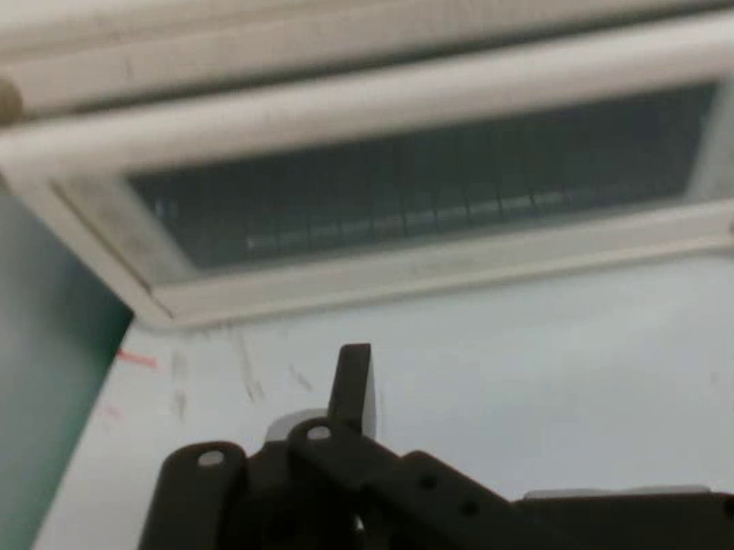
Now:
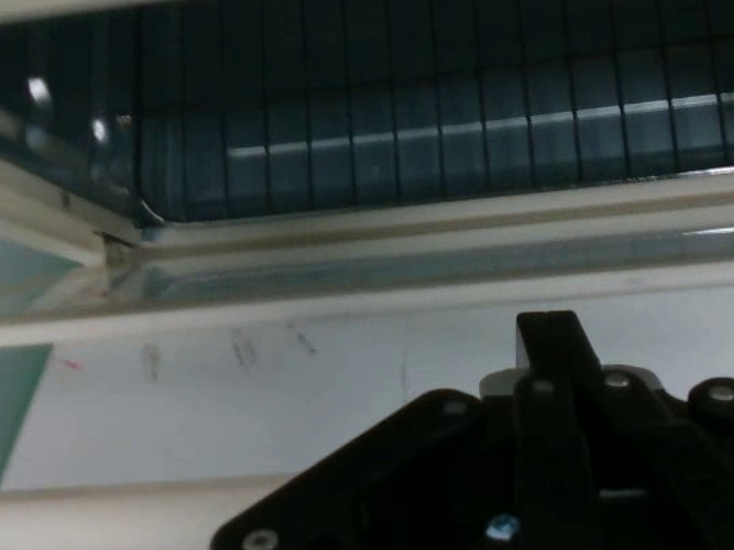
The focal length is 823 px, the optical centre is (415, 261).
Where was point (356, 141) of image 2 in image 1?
[342, 229]
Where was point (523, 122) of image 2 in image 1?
[463, 210]
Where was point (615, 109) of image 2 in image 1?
[528, 199]
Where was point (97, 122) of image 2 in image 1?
[155, 209]
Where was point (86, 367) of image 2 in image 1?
[124, 414]
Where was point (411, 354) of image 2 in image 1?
[386, 382]
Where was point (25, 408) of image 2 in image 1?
[66, 459]
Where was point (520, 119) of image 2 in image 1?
[461, 208]
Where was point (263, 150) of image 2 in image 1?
[272, 240]
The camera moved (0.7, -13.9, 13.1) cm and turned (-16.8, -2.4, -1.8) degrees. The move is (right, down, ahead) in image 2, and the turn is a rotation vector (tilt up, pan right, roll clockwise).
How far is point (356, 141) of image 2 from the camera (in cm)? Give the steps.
In image 1: (342, 229)
Lens distortion: small
With the camera's turn undone = (342, 229) rotated by (16.8, 2.4, 1.8) degrees = (379, -24)
Shift in y = -24 − 141 = -165 px
Pixels from centre = -24 − 261 = -285 px
Depth = (focal length × move down − pixels from centre × move ahead) / shift = (823 × (-13.9) − (-285) × 13.1) / (-165) = (-11439.7 − (-3733.5)) / (-165) = -7706.2 / (-165) = 46.7 cm
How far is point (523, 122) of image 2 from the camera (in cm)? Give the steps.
In image 1: (463, 210)
Lens distortion: small
With the camera's turn undone = (463, 210) rotated by (16.8, 2.4, 1.8) degrees = (508, -43)
Shift in y = -43 − 122 = -165 px
Pixels from centre = -43 − 261 = -304 px
Depth = (focal length × move down − pixels from centre × move ahead) / shift = (823 × (-13.9) − (-304) × 13.1) / (-165) = (-11439.7 − (-3982.4)) / (-165) = -7457.3 / (-165) = 45.2 cm
